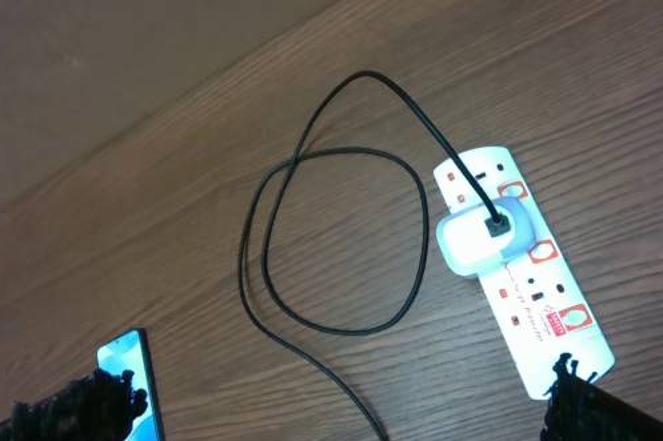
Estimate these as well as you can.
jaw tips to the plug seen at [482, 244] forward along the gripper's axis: 22 cm
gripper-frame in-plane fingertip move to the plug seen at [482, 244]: right by 10 cm, down by 7 cm
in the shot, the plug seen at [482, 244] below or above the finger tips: above
